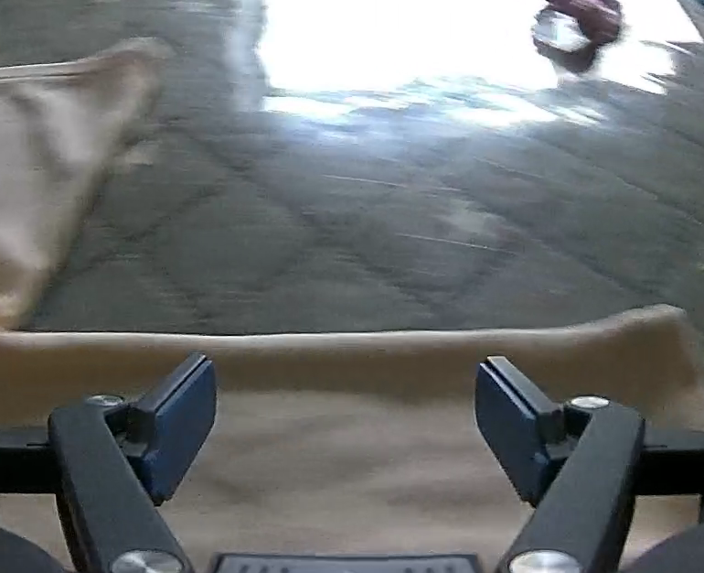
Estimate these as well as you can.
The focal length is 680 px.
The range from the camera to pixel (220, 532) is 16.7 centimeters.
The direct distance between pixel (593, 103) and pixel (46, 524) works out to 29.3 centimeters.
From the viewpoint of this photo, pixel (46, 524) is 15.6 centimeters away.
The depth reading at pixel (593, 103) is 31.1 centimeters.
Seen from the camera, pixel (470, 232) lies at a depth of 24.8 centimeters.
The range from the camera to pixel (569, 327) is 21.5 centimeters.
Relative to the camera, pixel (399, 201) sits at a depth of 26.0 centimeters.
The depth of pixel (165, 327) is 21.6 centimeters.
